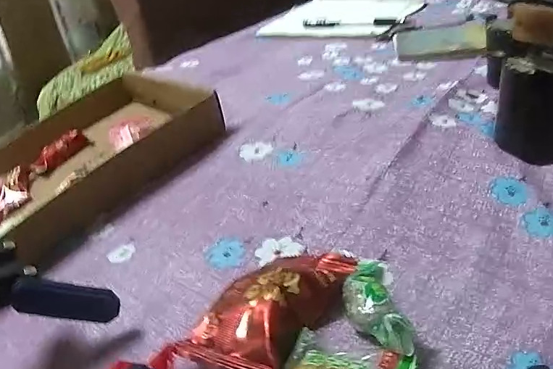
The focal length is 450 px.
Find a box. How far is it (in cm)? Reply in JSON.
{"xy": [190, 114], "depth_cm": 31.7}
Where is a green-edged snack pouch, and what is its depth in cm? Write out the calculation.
Position in the image: (371, 314)
Edge pixels: (352, 324), (393, 304)
Apparent size = √((393 − 352)² + (324 − 304)²) = 46 px
Physical size ≈ 1.8 cm
Distance = focal length × physical size ÷ apparent size = 450 × 1.8 ÷ 46 = 17.6 cm
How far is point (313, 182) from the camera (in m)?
0.277
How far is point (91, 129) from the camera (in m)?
0.419
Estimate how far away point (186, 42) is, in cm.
135.8
